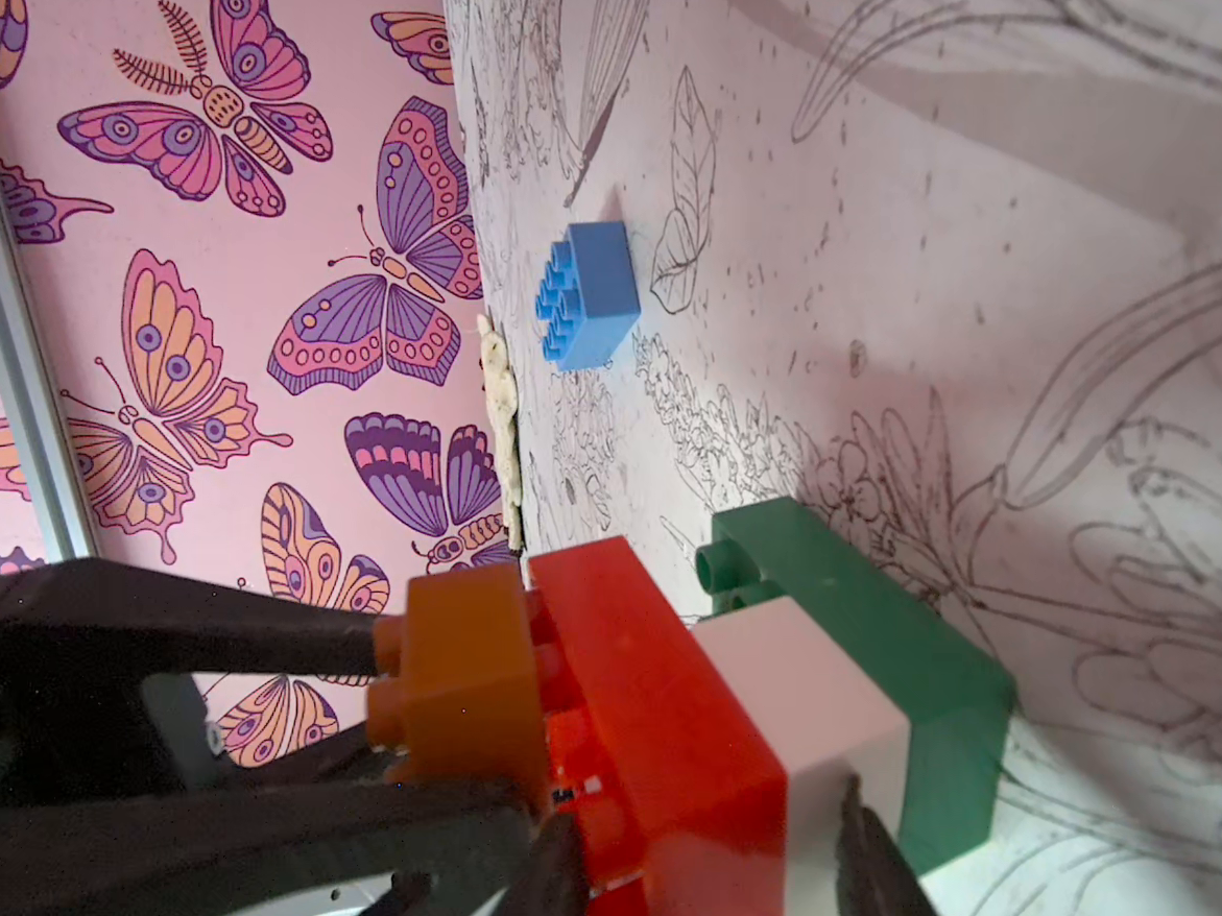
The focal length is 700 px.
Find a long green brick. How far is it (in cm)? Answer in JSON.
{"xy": [773, 554], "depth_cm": 13.5}
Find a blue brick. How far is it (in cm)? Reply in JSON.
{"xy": [585, 297], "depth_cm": 23.2}
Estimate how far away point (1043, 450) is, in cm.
9.2
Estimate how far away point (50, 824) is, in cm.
8.5
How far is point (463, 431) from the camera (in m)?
0.773
